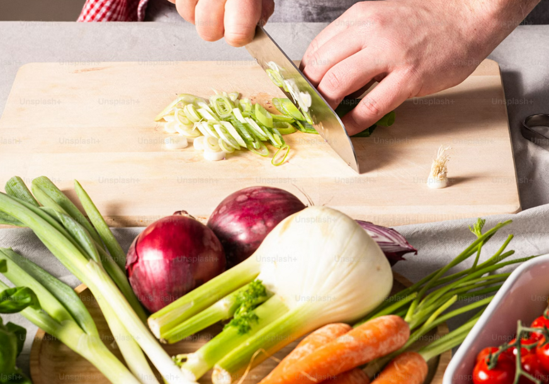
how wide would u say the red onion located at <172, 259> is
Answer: 77 mm
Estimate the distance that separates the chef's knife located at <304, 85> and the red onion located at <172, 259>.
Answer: 272 mm
